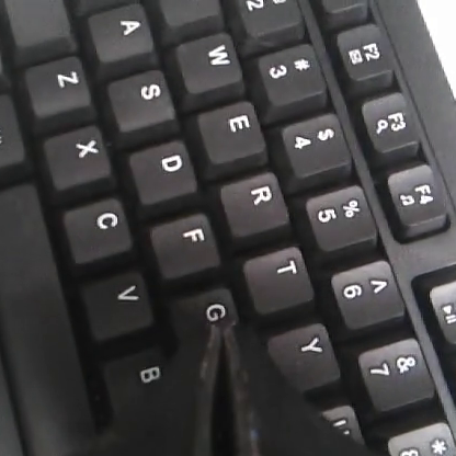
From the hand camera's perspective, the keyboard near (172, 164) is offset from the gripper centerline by 4.5 centimetres up.
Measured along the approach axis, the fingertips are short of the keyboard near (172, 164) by 3.0 centimetres.
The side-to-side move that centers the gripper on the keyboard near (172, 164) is 1.2 centimetres left.
